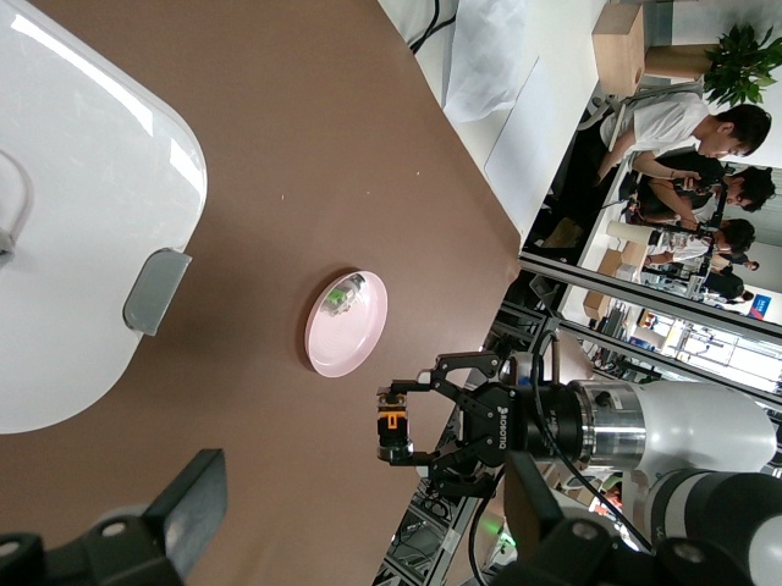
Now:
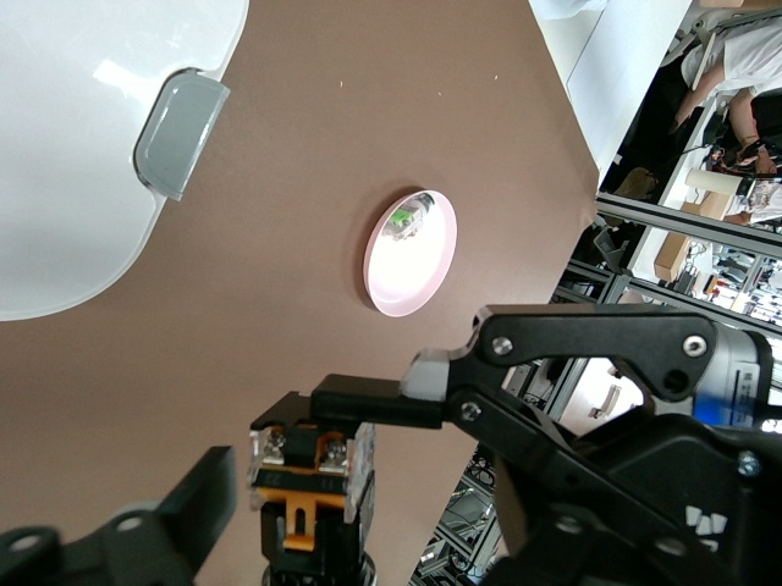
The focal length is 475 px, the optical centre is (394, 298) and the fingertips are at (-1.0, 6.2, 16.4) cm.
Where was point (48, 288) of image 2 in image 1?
[54, 406]
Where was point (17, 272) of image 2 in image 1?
[35, 399]
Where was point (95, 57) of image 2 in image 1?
[100, 257]
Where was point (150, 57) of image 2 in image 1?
[137, 248]
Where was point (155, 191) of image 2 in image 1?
[137, 330]
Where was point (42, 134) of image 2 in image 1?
[62, 309]
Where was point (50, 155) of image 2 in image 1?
[67, 320]
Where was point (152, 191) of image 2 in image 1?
[134, 331]
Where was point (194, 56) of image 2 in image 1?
[168, 241]
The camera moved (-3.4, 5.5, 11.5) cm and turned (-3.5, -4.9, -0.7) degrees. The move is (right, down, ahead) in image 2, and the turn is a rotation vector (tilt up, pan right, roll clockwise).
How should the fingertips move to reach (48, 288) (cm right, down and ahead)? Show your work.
In image 1: (54, 406)
Lens distortion: small
With the camera's turn undone = (54, 406) rotated by (3.5, 4.9, 0.7) degrees = (114, 367)
Shift in y = 367 - 288 = 79 px
Pixels from centre = 367 - 298 = 69 px
Depth = (focal length × move down - pixels from centre × move ahead) / shift = (475 × 5.5 - 69 × 11.5) / 79 = (2612.5 - 793.5) / 79 = 1819 / 79 = 23.0 cm
Right of the camera ≈ -17.0 cm
Down from the camera ≈ -0.5 cm
From the fingertips = (right, down, depth) - fingertips = (-17.0, -0.5, 23.0) - (-1.0, 6.2, 16.4) = (-16.0, -6.7, 6.6) cm
Between the fingers? no
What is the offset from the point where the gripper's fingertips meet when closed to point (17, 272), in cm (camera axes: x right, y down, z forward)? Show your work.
In image 1: (35, 399)
Lens distortion: small
With the camera's turn undone = (35, 399) rotated by (3.5, 4.9, 0.7) degrees = (97, 360)
Shift in y = 360 - 272 = 88 px
Pixels from centre = 360 - 298 = 62 px
Depth = (focal length × move down - pixels from centre × move ahead) / shift = (475 × 5.5 - 62 × 11.5) / 88 = (2612.5 - 713) / 88 = 1899.5 / 88 = 21.6 cm
Right of the camera ≈ -17.4 cm
Down from the camera ≈ -1.2 cm
From the fingertips = (right, down, depth) - fingertips = (-17.4, -1.2, 21.6) - (-1.0, 6.2, 16.4) = (-16.4, -7.4, 5.2) cm
Between the fingers? no
